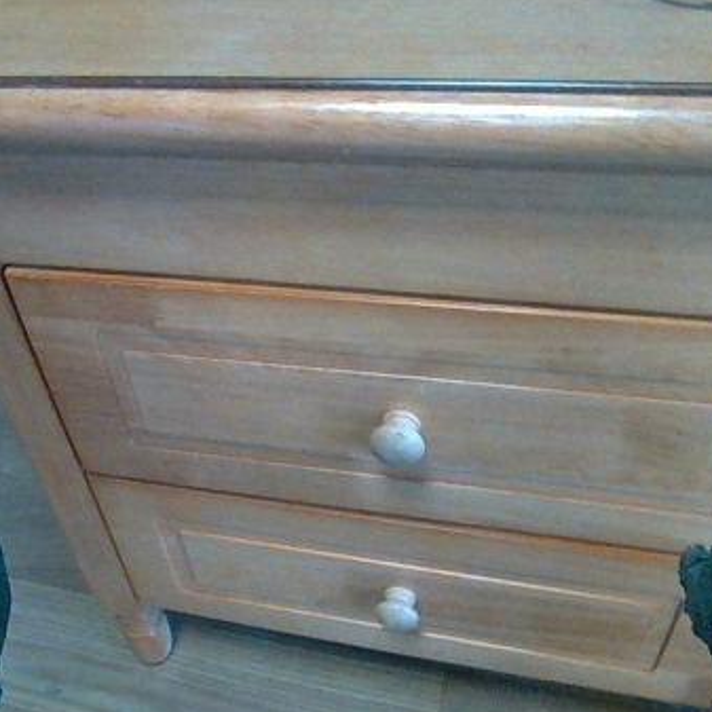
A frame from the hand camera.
- Where does the shut drawer seen at 438,415 sit, left or right, with respect to the gripper? Answer in JSON.
- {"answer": "right"}
- How far does the camera sit from the shut drawer seen at 438,415? I need it in centimetres. Answer in JSON.
- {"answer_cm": 38.5}
